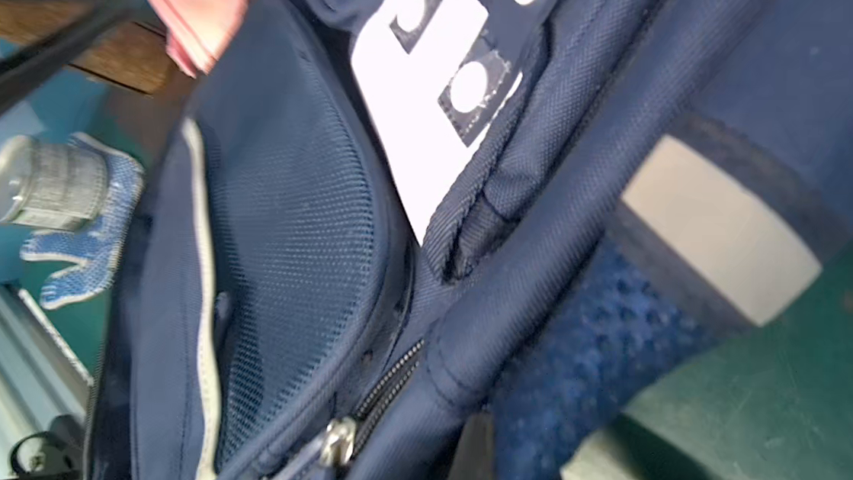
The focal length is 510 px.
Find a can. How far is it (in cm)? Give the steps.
Position in the image: (43, 181)
Edge pixels: (40, 227), (49, 143)
Size in pixels = √((49 − 40)² + (227 − 143)²) = 84 px
Physical size ≈ 7.2 cm
Depth = focal length × physical size ÷ size in pixels = 510 × 7.2 ÷ 84 = 43.7 cm
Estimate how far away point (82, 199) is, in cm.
47.6
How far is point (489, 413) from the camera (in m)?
0.094
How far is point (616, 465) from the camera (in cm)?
24.7
